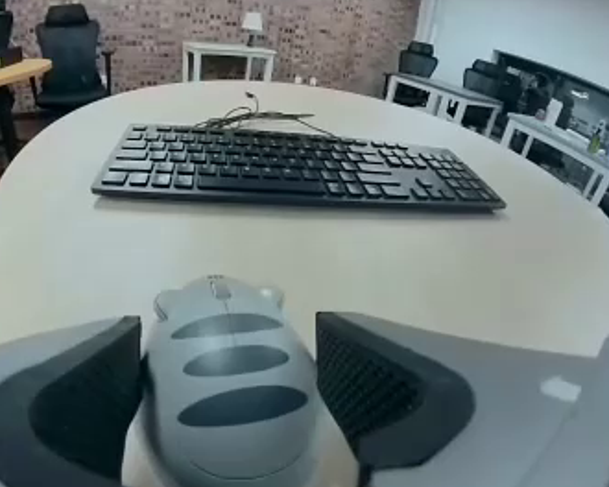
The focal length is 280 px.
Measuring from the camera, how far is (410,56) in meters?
3.211

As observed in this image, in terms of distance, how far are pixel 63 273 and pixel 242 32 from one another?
130.16 inches

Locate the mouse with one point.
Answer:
[224,355]

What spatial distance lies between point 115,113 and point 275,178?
32.8cm

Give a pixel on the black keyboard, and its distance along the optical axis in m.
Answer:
(294, 166), 0.264 m

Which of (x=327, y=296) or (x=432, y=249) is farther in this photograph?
(x=432, y=249)

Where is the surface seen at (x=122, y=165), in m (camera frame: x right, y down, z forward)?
(-0.157, -0.065, 0.200)

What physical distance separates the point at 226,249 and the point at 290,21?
3.562 m

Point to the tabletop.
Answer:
(497, 273)

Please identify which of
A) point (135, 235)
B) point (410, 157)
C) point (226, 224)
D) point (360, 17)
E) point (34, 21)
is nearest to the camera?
point (135, 235)

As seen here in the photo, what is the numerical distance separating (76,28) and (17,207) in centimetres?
234.2

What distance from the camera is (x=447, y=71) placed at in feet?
12.173

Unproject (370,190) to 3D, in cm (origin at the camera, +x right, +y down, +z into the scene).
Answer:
(6.2, -4.8, 26.5)

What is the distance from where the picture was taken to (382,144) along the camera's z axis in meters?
0.353

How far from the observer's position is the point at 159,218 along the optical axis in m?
0.194

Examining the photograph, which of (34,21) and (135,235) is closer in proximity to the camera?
(135,235)

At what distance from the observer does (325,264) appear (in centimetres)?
20.6

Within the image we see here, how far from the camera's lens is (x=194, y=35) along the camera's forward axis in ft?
7.154

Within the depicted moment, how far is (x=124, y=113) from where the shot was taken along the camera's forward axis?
347 mm

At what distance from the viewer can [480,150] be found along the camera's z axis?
23.71 inches
